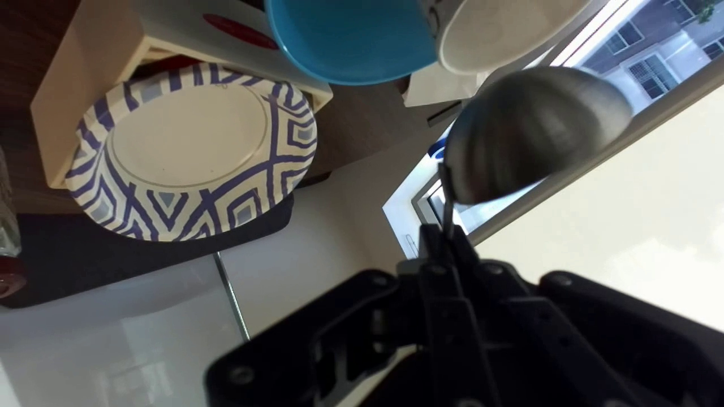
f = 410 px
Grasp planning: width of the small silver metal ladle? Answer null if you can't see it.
0.035 m.
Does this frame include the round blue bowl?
Yes.
